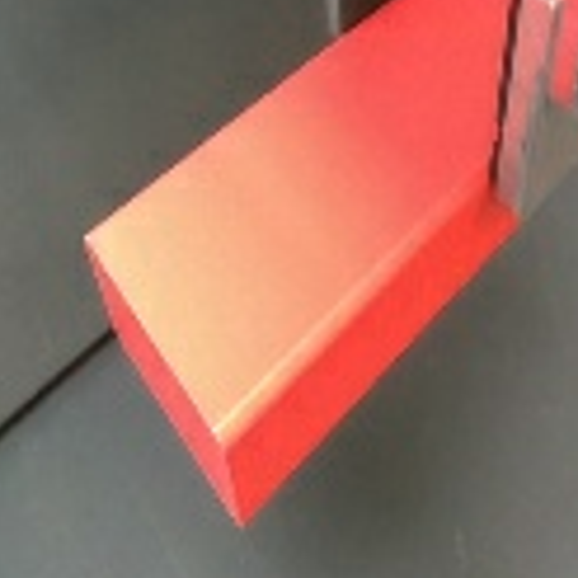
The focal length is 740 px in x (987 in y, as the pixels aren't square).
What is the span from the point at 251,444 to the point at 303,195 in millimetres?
38

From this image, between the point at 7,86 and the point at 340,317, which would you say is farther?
the point at 7,86

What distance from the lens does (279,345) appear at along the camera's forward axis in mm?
131

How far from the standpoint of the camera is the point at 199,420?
5.14 inches

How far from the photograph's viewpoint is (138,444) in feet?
0.93

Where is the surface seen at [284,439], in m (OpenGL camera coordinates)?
(-0.001, -0.021, -0.138)

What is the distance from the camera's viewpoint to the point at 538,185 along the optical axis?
5.54 inches

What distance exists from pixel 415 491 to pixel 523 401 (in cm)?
5.0

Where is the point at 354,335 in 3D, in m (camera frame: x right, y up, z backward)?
(0.012, -0.006, -0.137)

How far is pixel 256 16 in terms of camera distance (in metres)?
0.30

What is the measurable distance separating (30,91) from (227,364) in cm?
17.2

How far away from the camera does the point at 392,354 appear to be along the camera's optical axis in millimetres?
151

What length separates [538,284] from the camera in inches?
11.54

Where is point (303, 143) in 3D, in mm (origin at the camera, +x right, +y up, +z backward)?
(3, 22, -151)

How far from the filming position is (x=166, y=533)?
0.27 metres

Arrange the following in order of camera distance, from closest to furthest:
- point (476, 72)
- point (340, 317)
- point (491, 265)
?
point (340, 317) → point (476, 72) → point (491, 265)

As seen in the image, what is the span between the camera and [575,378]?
0.28m

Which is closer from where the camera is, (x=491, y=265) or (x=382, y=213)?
(x=382, y=213)

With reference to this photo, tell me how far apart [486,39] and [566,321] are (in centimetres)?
15.2

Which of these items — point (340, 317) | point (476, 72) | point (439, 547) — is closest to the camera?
point (340, 317)

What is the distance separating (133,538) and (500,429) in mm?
134

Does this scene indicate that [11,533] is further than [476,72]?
Yes

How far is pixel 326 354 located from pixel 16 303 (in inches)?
6.98
